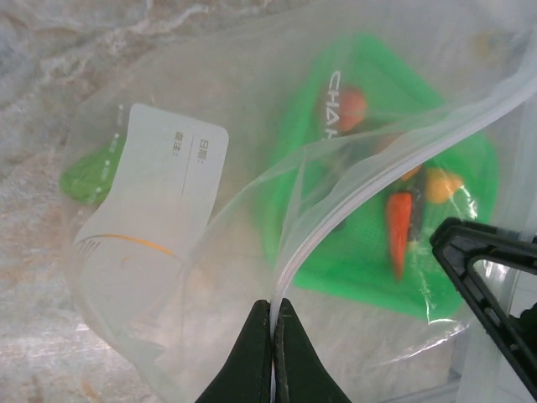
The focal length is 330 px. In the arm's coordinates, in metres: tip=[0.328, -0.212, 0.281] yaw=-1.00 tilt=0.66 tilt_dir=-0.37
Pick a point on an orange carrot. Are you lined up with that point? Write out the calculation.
Orange carrot: at (399, 201)
Going straight down, the gripper lands at: (126, 214)
Offset right in the picture: about 0.366 m
Offset up in the picture: about -0.009 m (as if seen from straight overhead; perspective puts the point's pixel above the landing spot)
Picture right, in the arm's axes = (cos(yaw), sin(yaw)) = (cos(-1.00), sin(-1.00)) = (0.540, -0.841)
Picture up, in the arm's axes = (-sin(yaw), cos(yaw)) = (0.841, 0.540)
Move = offset right * picture right + offset up * picture up = 0.366 * (0.540, -0.841) + (-0.009) * (0.841, 0.540) = (0.190, -0.313) m
Target = tip + move = (0.328, -0.212) + (0.190, -0.313) = (0.518, -0.525) m
Distance to move = sqrt(0.190^2 + (-0.313)^2) = 0.366 m
Lined up (within 0.02 m)? 0.366 >= 0.02, so no
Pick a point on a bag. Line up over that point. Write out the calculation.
Bag: at (286, 154)
Going straight down, the gripper lands at: (126, 214)
Offset right in the picture: about 0.183 m
Offset up in the picture: about 0.058 m
Picture right, in the arm's axes = (cos(yaw), sin(yaw)) = (cos(-1.00), sin(-1.00)) = (0.540, -0.841)
Picture up, in the arm's axes = (-sin(yaw), cos(yaw)) = (0.841, 0.540)
Move = offset right * picture right + offset up * picture up = 0.183 * (0.540, -0.841) + 0.058 * (0.841, 0.540) = (0.148, -0.123) m
Target = tip + move = (0.328, -0.212) + (0.148, -0.123) = (0.476, -0.335) m
Distance to move = sqrt(0.148^2 + (-0.123)^2) = 0.192 m
Already lined up (within 0.02 m)? 0.192 >= 0.02, so no
